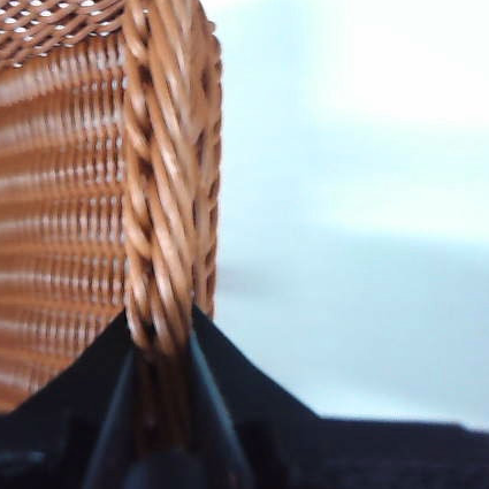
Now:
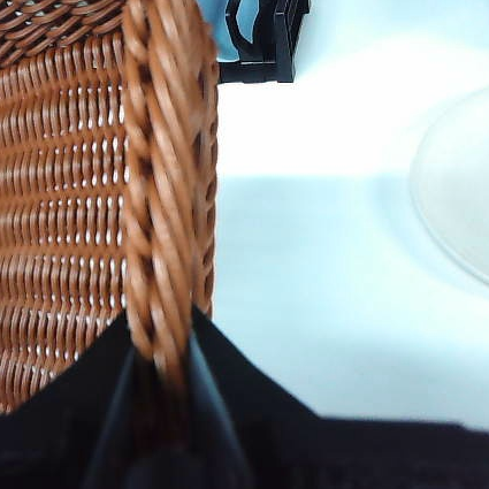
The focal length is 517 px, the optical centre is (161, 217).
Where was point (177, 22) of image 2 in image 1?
moved
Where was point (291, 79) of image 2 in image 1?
out of view
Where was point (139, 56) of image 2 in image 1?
moved
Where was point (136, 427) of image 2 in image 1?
on the gripper
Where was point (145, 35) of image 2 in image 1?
moved
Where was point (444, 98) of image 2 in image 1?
out of view
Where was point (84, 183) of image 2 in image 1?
moved
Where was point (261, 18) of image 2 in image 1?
out of view
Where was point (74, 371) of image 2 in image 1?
on the gripper
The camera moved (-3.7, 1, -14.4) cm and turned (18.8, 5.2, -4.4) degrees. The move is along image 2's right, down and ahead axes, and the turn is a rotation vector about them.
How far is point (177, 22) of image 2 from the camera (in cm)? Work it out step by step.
In image 1: it moved, so can't triangulate
Depth by eye ~ 11.1 cm
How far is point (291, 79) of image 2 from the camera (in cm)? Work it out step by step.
In image 1: out of view, so can't triangulate
Depth by eye ~ 52.5 cm
